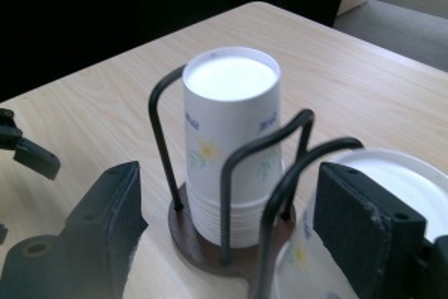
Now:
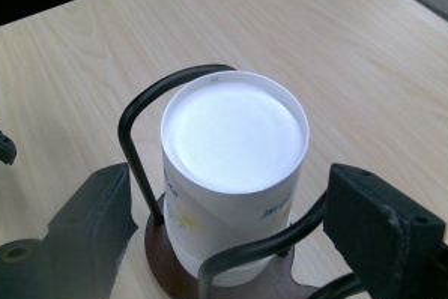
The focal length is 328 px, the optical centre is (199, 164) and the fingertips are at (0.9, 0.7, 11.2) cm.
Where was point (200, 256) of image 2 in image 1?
[218, 197]
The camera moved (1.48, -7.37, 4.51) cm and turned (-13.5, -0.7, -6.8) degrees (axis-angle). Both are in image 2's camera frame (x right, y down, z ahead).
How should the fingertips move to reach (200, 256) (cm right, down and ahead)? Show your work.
Match in image 1: (218, 197)
Lens distortion: small
Corrected for the turn = (218, 197) rotated by (13.5, 0.7, 6.8) degrees = (223, 122)
Parallax in y = 122 - 256 = -134 px
Pixels from centre = 122 - 164 = -42 px
Depth = (focal length · move down - pixels from centre · move ahead) / parallax = (328 · (-7.37) - (-42) · 4.51) / (-134) = (-2417.36 - (-189.42)) / (-134) = -2227.94 / (-134) = 16.6 cm
Right of the camera = (x - centre x) · depth / focal length = (200 - 199) · 16.6 / 328 = 0.1 cm
Down from the camera = (y - centre y) · depth / focal length = (256 - 164) · 16.6 / 328 = 4.7 cm
Offset = (right, down, depth) - fingertips = (0.1, 4.7, 16.6) - (0.9, 0.7, 11.2) = (-0.8, 4.0, 5.4) cm
Between the fingers? no
